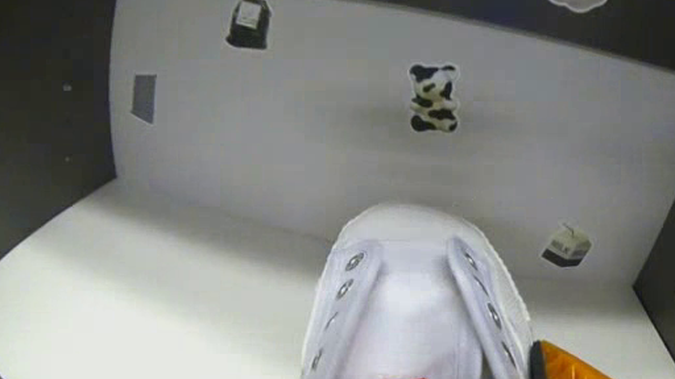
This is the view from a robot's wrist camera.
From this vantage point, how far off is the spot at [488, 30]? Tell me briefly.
247 millimeters from the camera.

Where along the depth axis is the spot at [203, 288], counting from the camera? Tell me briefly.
Depth: 302 millimeters.

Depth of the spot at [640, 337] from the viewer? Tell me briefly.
248 millimeters or so.

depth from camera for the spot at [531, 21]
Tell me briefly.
Roughly 234 millimeters.

